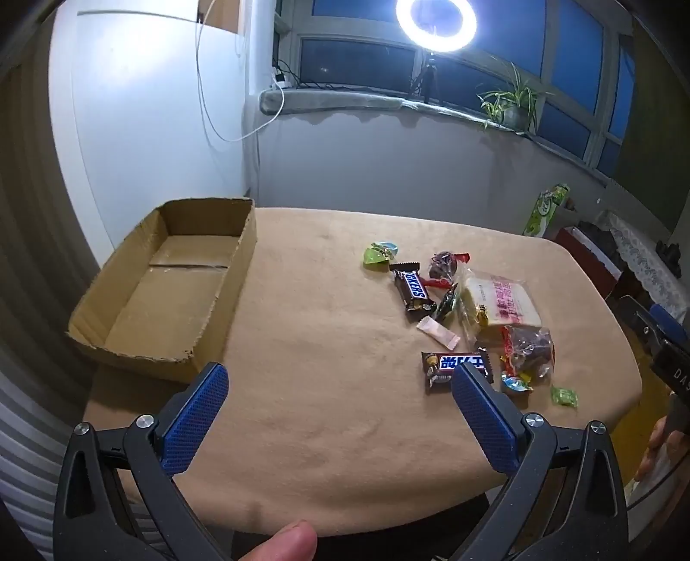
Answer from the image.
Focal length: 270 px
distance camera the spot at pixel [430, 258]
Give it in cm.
Close to 37.6 centimeters.
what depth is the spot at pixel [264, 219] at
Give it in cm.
That's 41.6 centimeters.
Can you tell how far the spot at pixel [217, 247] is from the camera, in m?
0.348 meters, roughly.
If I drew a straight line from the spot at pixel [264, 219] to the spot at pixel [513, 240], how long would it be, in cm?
Straight line: 47.9 centimeters.
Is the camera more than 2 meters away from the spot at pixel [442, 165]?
no
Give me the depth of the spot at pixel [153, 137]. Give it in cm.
Around 28.2 centimeters.
